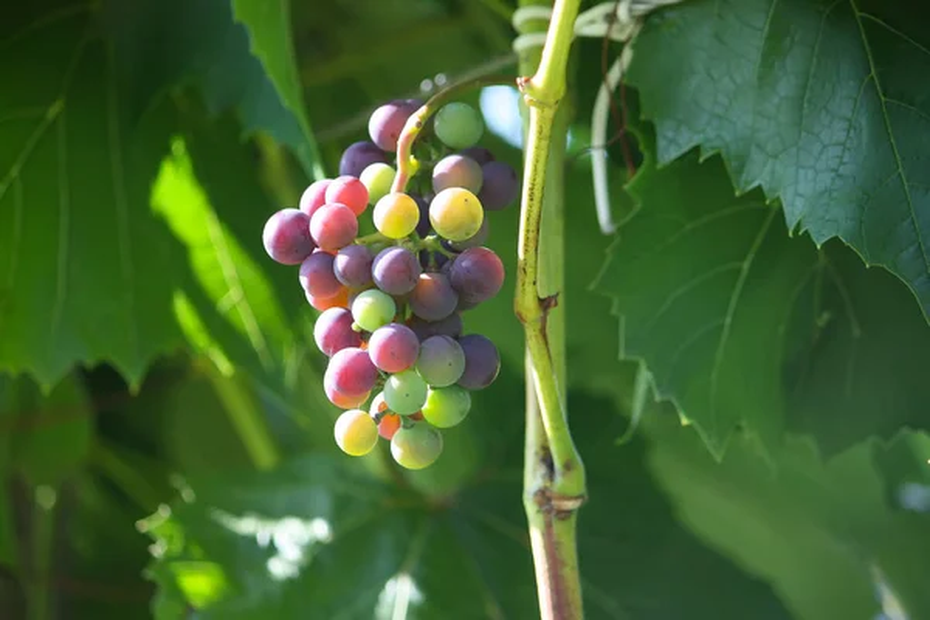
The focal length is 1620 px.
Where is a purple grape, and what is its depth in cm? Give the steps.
Location: (476, 275)
Edge pixels: (467, 303), (487, 248)
Size in pixels = sqrt((487 - 467)**2 + (303 - 248)**2) = 59 px
True size ~ 1.7 cm
Distance from the camera = focal length * true size / size in pixels = 1620 * 1.7 / 59 = 46.7 cm
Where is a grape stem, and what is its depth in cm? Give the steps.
Location: (420, 123)
Edge pixels: (391, 189), (482, 76)
Size in pixels = sqrt((482 - 391)**2 + (189 - 76)**2) = 145 px
True size ~ 4.4 cm
Distance from the camera = focal length * true size / size in pixels = 1620 * 4.4 / 145 = 49.2 cm
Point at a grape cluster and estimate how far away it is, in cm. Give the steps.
Location: (400, 279)
Edge pixels: (394, 456), (413, 99)
Size in pixels = sqrt((413 - 394)**2 + (456 - 99)**2) = 358 px
True size ~ 10.7 cm
Distance from the camera = focal length * true size / size in pixels = 1620 * 10.7 / 358 = 48.4 cm
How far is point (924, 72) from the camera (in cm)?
56.0
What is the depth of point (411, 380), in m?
0.471
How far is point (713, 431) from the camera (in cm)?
64.4
